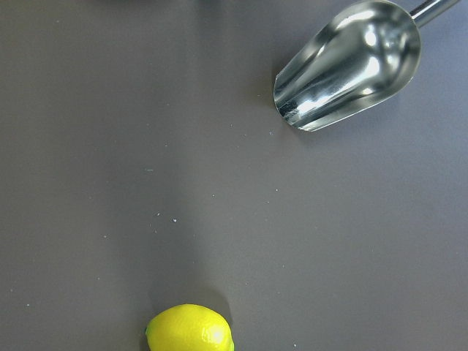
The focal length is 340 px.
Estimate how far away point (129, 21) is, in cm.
35.9
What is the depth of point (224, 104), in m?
0.365
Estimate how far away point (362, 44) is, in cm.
33.3
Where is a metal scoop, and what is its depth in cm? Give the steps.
Location: (344, 65)
Endpoints: (332, 18), (399, 90)
Size in pixels = √((399 - 332)² + (90 - 18)²) = 98 px
Physical size ≈ 9.6 cm
Depth = focal length × physical size / size in pixels = 340 × 9.6 / 98 = 33.3 cm
